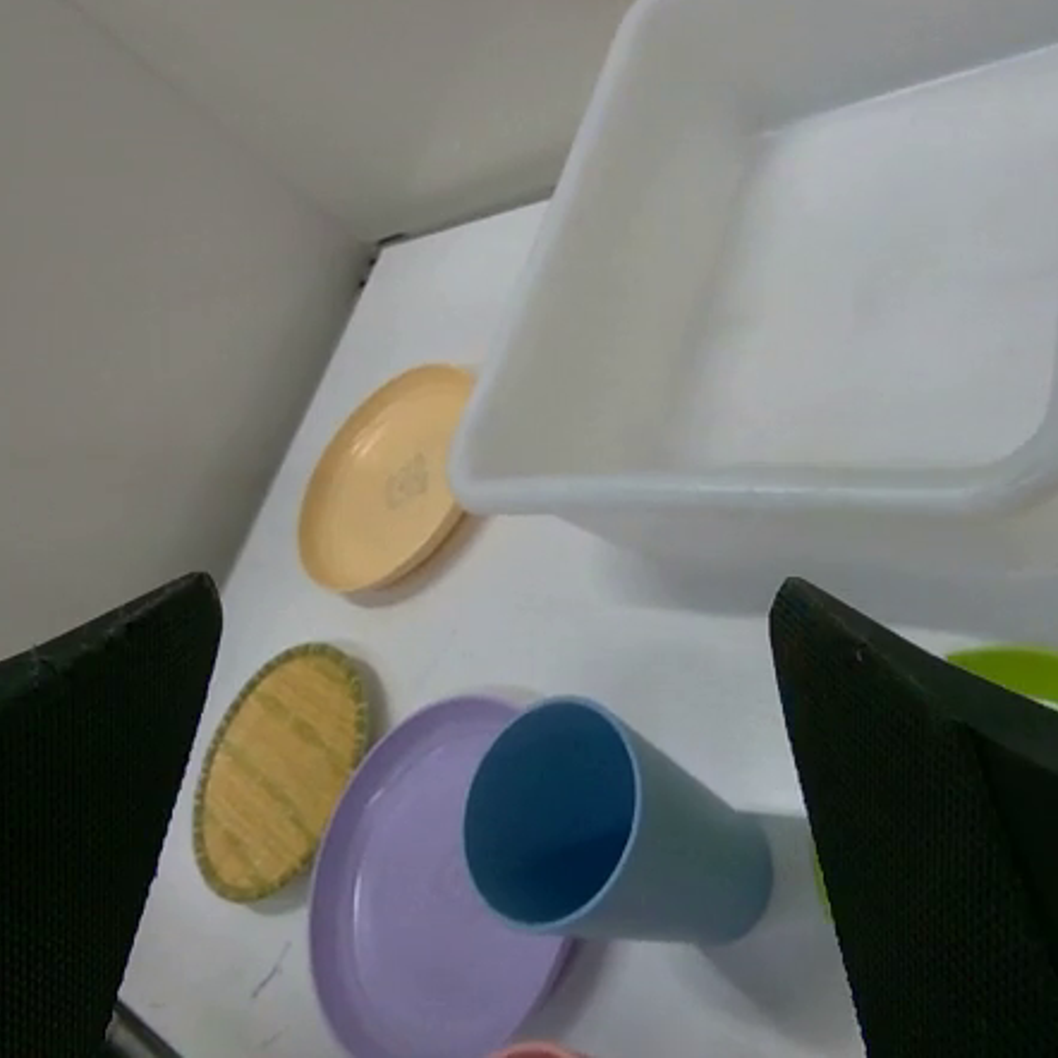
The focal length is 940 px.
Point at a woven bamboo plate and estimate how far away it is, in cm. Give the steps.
Location: (293, 740)
Edges: (217, 890), (335, 650)
Size in the image = √((335 − 217)² + (890 − 650)²) = 267 px
Physical size ≈ 17.8 cm
Depth = focal length × physical size / size in the image = 940 × 17.8 / 267 = 62.7 cm
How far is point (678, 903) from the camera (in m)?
0.36
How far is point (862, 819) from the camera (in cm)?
10.8
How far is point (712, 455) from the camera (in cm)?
55.6
